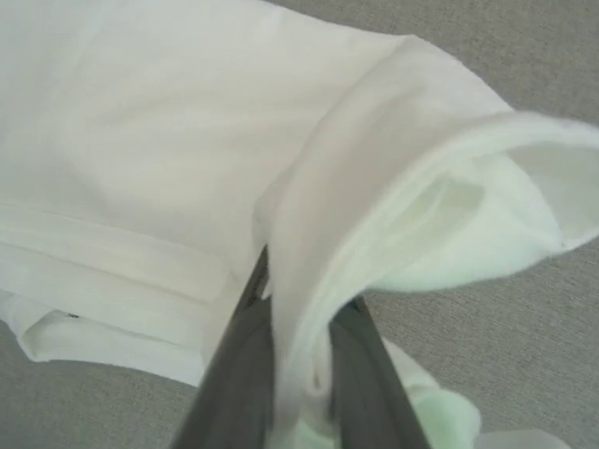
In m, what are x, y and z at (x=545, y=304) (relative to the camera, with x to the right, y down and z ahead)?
(0.122, 0.040, 0.195)

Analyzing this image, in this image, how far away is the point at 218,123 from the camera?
19.2cm

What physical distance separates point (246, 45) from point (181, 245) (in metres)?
0.107

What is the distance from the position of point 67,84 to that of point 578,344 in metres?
0.290

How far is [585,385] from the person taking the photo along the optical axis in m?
0.193

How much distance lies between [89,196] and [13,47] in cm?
9.3

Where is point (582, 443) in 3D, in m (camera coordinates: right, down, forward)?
(0.139, 0.108, 0.191)

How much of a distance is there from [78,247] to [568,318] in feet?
0.811

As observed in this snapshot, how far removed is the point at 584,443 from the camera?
191mm

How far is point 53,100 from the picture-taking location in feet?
0.624

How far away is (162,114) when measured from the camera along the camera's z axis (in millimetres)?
191

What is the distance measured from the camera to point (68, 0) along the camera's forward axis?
0.195 meters

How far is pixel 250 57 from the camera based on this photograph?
19.4cm

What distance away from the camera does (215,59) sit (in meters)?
0.193

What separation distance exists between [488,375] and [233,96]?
0.615 feet

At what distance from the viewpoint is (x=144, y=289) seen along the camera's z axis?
0.190 metres

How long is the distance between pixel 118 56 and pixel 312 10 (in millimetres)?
105

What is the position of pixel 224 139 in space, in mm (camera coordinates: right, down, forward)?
(-38, -43, 192)
